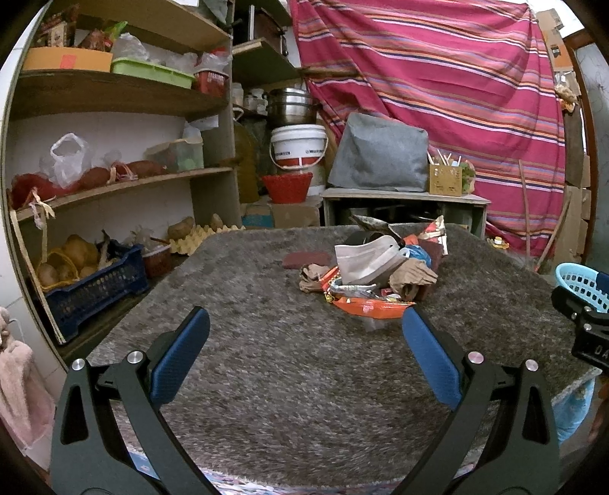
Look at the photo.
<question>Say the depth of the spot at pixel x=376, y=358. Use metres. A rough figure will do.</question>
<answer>0.21 m</answer>
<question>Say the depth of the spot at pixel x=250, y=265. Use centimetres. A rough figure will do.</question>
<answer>45 cm</answer>
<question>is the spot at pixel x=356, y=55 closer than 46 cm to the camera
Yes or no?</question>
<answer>no</answer>
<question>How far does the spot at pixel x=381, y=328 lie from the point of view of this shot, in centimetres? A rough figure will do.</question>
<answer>25 cm</answer>
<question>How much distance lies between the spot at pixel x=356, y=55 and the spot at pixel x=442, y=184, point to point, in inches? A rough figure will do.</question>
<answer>36 in</answer>
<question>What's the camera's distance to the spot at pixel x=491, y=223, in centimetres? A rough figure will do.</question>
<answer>113 cm</answer>
